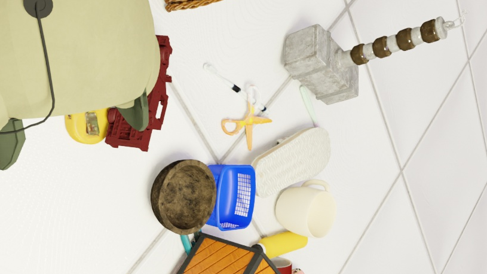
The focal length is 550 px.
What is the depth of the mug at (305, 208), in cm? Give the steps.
Edges: (274, 208), (336, 208)
True span across the line of sight ~ 12.4 cm
Span in pixels = 336 - 274 = 62 px
Depth = focal length * true span / span in pixels = 550 * 12.4 / 62 = 110.0 cm
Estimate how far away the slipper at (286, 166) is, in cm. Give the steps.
Edges: (255, 177), (330, 144)
True span across the line of sight ~ 16.3 cm
Span in pixels = sqrt((330 - 255)**2 + (177 - 144)**2) = 82 px
Depth = focal length * true span / span in pixels = 550 * 16.3 / 82 = 109.3 cm
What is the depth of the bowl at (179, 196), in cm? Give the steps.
Edges: (183, 159), (183, 234)
True span across the line of sight ~ 12.1 cm
Span in pixels = 234 - 159 = 75 px
Depth = focal length * true span / span in pixels = 550 * 12.1 / 75 = 88.7 cm
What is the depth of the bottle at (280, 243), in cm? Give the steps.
Edges: (262, 251), (307, 237)
True span across the line of sight ~ 9.5 cm
Span in pixels = sqrt((307 - 262)**2 + (251 - 237)**2) = 47 px
Depth = focal length * true span / span in pixels = 550 * 9.5 / 47 = 111.2 cm
